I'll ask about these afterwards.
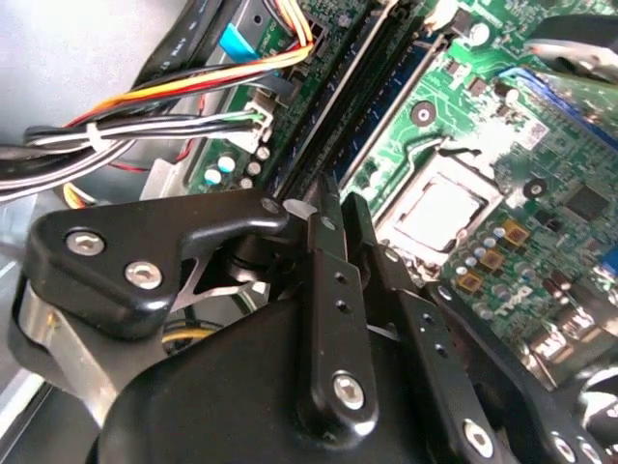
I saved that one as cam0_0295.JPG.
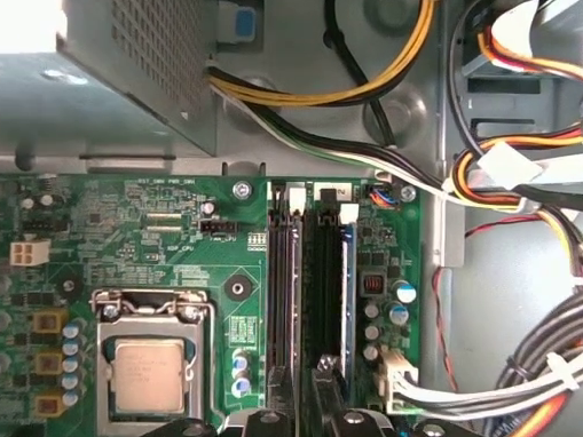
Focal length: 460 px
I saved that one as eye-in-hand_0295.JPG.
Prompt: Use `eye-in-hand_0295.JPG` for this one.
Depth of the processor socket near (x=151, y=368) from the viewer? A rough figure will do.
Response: Maybe 8 inches.

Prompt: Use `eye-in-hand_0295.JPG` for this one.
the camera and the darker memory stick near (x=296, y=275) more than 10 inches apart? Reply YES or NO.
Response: NO

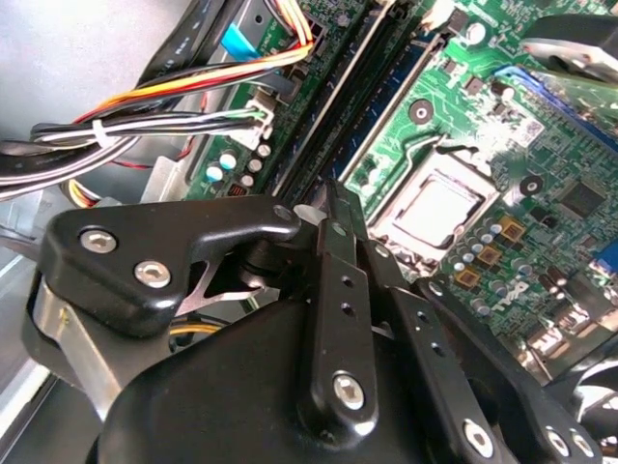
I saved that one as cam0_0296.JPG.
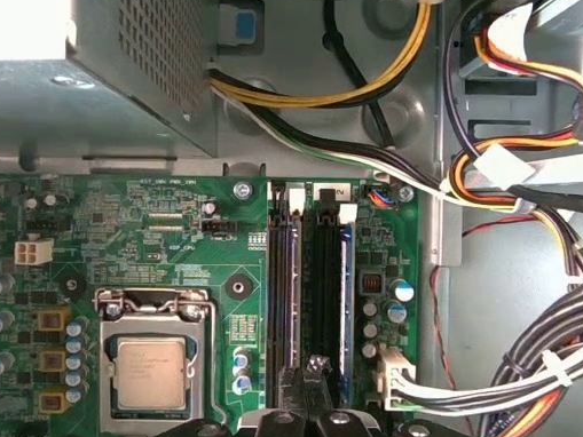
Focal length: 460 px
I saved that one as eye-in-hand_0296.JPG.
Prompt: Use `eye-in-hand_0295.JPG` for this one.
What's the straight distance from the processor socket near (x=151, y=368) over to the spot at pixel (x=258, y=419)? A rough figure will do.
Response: Approximately 4 inches.

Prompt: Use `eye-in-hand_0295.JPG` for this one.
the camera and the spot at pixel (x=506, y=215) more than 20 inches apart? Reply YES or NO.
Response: NO

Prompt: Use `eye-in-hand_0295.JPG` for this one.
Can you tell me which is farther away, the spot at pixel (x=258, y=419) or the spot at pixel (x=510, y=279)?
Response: I'd go with the spot at pixel (x=510, y=279).

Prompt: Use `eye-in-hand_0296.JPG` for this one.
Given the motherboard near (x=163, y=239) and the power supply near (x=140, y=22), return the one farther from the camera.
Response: The motherboard, I'd say.

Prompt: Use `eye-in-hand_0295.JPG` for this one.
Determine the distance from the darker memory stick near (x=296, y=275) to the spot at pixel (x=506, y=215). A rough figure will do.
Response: ~4 inches

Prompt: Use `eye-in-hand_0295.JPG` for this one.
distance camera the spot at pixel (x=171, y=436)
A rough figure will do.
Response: Roughly 4 inches from the viewpoint.

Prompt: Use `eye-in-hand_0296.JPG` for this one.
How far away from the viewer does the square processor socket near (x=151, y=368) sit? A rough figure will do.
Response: 8 inches or so.

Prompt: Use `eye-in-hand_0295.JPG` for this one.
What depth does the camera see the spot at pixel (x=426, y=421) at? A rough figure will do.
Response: Maybe 4 inches.

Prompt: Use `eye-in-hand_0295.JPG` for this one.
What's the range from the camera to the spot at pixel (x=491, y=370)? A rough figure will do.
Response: 9 inches from the camera.

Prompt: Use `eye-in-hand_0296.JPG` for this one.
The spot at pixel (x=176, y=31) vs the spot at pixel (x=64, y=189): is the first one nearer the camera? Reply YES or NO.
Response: YES

